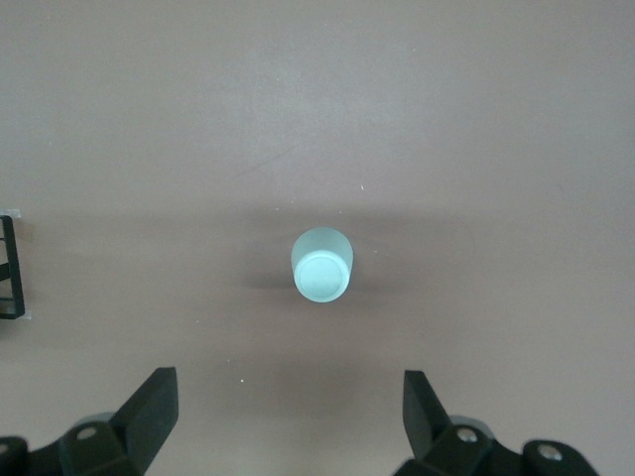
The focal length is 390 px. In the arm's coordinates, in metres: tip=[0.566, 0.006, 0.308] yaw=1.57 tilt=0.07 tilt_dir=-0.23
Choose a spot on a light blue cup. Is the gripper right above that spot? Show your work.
Light blue cup: pixel (322, 252)
Spot straight below the gripper: (310, 257)
Offset right in the image ≈ 0.012 m
Offset up in the image ≈ 0.005 m
Image right, in the arm's axes = (cos(yaw), sin(yaw)) = (cos(1.57), sin(1.57)) = (0.001, 1.000)
Image up, in the arm's axes = (-sin(yaw), cos(yaw)) = (-1.000, 0.001)
Move = offset right × image right + offset up × image up = 0.012 × (0.001, 1.000) + 0.005 × (-1.000, 0.001) = (-0.005, 0.012) m
Target = tip + move = (0.566, 0.006) + (-0.005, 0.012) = (0.561, 0.018) m
Length of the move = √((-0.005)² + 0.012²) = 0.013 m
Lined up (within 0.02 m)? 0.013 < 0.02, so yes
